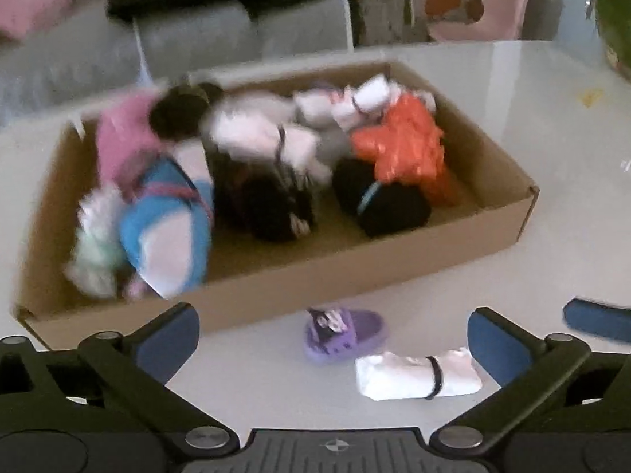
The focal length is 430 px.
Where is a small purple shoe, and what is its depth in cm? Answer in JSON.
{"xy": [344, 332], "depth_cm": 21.4}
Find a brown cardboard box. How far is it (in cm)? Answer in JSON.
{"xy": [360, 282], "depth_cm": 24.5}
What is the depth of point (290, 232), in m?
0.267
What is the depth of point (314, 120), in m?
0.321
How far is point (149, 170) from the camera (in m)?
0.235
